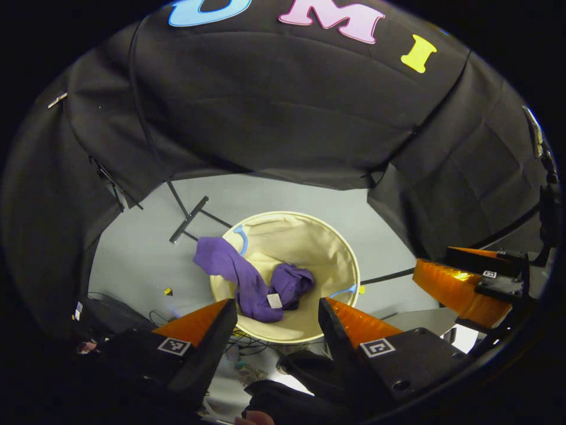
What's the range from the camera to the surface at 421,231 (inches)? 38.3
the surface at 249,147 vs the surface at 351,82, which is further away surface at 249,147
How far off is the surface at 249,79 from whoever took this picture (inches)? 18.0
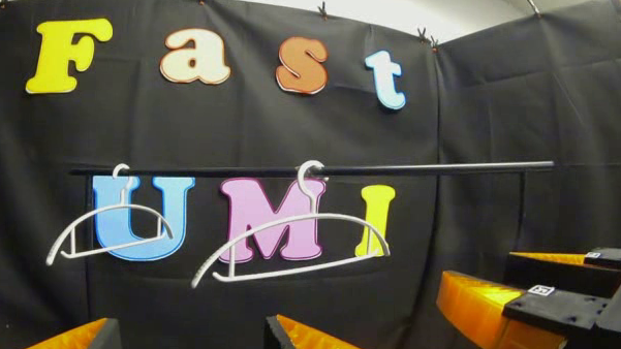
What's the range from the camera to the surface at 335,51 (inches)? 48.5
the surface at 390,221 vs the surface at 72,325, which is further away surface at 390,221
How far off is the surface at 241,91 from whoever took this picture (inches)? 41.4
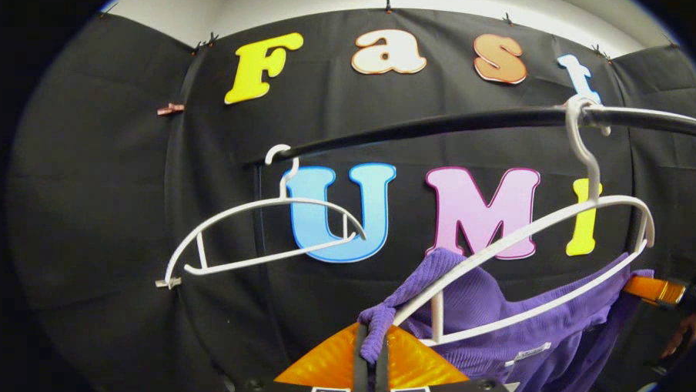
What's the range from the camera to the surface at 442,180 (inches)? 23.9
the surface at 383,234 vs the surface at 466,329, which is further away surface at 383,234
How far off is the surface at 202,316 from whoever took this picture (inches)? 29.5
